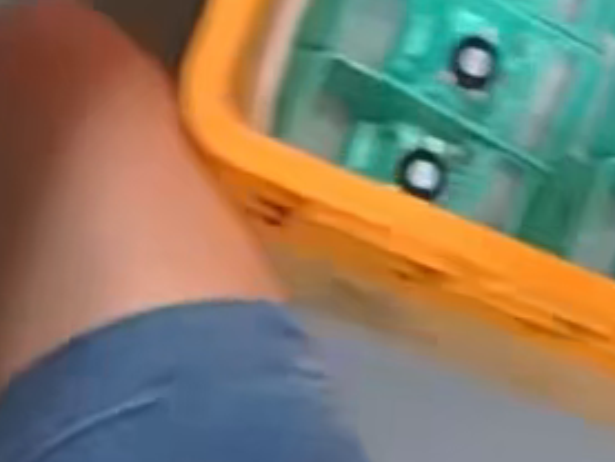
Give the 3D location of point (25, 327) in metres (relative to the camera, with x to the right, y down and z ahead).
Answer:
(-0.116, 0.040, 0.574)

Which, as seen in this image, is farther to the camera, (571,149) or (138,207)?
(571,149)

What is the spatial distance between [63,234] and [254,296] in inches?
3.81

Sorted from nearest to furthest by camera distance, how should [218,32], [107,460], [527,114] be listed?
[107,460] < [218,32] < [527,114]

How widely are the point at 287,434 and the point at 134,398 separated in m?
0.062

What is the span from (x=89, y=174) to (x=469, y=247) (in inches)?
6.76

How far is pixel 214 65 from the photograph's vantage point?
1.974 ft

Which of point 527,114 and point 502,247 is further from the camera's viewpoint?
point 527,114

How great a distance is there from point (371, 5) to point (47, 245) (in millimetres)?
380

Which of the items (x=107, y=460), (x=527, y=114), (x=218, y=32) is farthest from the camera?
(x=527, y=114)

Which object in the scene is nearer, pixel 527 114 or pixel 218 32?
pixel 218 32

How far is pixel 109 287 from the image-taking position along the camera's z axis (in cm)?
59.0

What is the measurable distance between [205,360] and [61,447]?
0.066 m

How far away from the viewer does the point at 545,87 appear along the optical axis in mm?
903

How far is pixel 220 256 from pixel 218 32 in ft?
0.322

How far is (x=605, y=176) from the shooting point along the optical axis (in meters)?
0.860

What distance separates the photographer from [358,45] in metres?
0.894

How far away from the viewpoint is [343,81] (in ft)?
2.824

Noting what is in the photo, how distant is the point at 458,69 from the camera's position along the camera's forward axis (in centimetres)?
89.8

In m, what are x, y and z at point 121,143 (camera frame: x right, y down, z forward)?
(-0.078, -0.037, 0.583)

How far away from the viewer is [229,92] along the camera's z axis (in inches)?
23.89

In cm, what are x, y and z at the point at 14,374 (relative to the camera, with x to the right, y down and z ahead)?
(-11.8, 5.8, 56.3)

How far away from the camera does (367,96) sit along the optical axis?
34.36 inches
